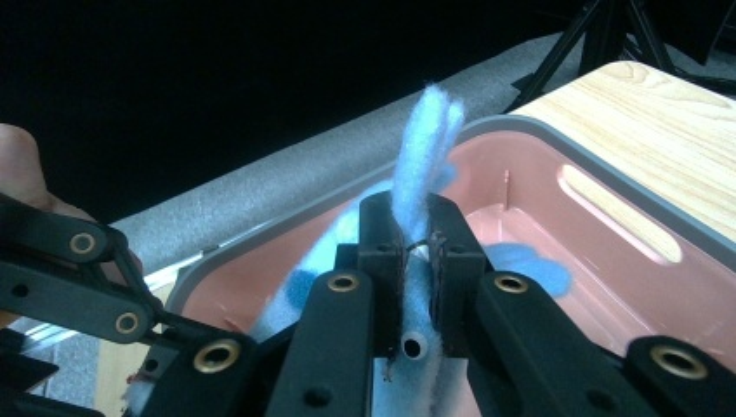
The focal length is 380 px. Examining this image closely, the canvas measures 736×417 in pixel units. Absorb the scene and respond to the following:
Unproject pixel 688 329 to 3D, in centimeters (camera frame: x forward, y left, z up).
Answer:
(20.5, -17.6, -6.6)

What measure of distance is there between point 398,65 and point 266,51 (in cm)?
42.2

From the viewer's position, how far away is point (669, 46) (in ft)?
3.66

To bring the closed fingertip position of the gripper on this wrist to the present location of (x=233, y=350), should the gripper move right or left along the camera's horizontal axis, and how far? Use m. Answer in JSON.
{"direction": "left", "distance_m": 0.030}

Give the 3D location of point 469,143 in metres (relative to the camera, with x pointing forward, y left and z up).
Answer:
(0.271, -0.073, 0.046)

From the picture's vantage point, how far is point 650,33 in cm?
108.5

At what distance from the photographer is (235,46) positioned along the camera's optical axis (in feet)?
3.29

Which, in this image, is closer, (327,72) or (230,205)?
(327,72)

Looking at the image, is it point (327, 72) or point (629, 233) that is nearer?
point (629, 233)

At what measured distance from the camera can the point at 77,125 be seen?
3.268 feet

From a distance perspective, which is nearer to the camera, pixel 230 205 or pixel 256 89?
pixel 256 89

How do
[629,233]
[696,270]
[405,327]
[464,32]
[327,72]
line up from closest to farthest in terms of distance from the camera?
[405,327]
[696,270]
[629,233]
[327,72]
[464,32]

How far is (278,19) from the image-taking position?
100.3cm

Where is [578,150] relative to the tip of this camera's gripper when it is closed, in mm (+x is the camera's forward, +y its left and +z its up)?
(113, -118, 41)

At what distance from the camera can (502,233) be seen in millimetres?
300

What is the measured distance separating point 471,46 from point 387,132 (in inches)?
15.96

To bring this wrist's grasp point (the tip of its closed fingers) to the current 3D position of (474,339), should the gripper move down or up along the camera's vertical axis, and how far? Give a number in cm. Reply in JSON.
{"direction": "down", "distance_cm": 1.9}

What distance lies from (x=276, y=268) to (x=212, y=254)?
0.04 m

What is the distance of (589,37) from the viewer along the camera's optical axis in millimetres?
1206

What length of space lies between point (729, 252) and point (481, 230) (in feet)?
0.51

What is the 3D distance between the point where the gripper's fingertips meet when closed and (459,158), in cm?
17.9

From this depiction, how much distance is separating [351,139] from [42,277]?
4.210 ft

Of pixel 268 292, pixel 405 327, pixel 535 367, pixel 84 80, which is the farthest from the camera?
pixel 84 80

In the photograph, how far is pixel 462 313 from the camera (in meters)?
0.08

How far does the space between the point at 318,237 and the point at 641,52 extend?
1.31 metres

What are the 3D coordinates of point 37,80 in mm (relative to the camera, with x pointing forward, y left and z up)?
(902, 794, 306)

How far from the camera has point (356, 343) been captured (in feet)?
0.18
